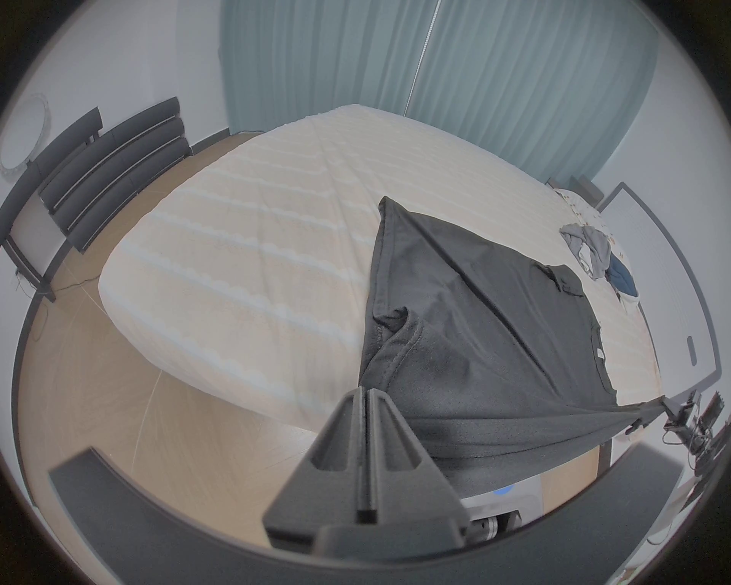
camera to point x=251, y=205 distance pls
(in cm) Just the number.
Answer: 29.0
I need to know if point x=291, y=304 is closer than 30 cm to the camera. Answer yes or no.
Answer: Yes
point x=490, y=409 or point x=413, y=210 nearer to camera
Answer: point x=490, y=409
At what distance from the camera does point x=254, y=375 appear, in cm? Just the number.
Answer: 17.3
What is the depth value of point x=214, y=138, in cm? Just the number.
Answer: 128.4
